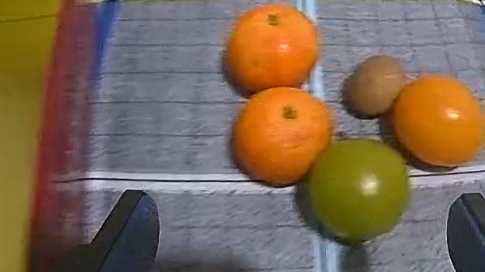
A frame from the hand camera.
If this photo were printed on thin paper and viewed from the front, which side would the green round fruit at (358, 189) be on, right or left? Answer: right
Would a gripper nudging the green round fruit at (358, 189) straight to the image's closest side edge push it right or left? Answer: right
